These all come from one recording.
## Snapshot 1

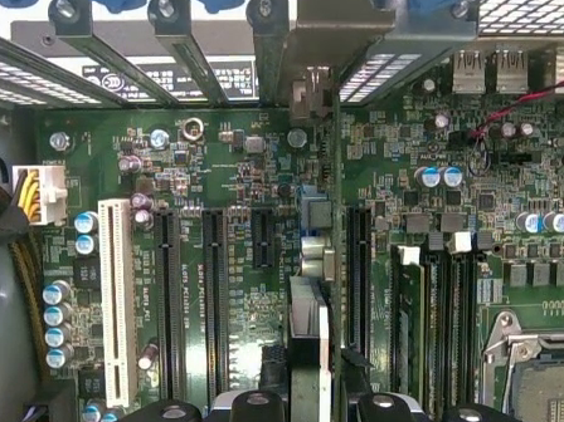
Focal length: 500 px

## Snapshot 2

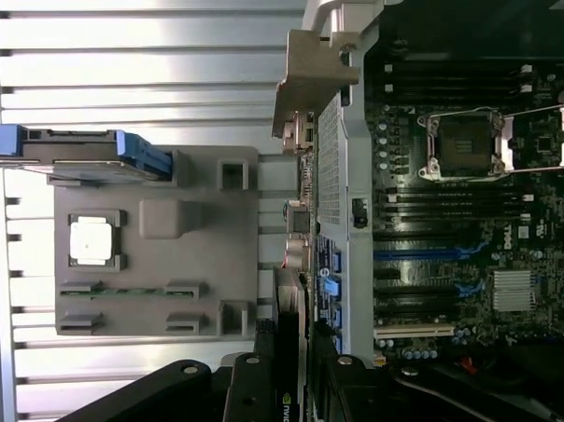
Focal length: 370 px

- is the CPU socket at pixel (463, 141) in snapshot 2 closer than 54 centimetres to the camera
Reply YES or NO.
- YES
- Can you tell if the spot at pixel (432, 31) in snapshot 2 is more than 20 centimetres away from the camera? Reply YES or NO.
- YES
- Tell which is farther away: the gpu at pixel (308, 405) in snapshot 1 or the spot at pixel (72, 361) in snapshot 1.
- The spot at pixel (72, 361) in snapshot 1
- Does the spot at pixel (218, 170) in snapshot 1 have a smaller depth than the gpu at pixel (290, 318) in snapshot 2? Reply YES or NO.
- NO
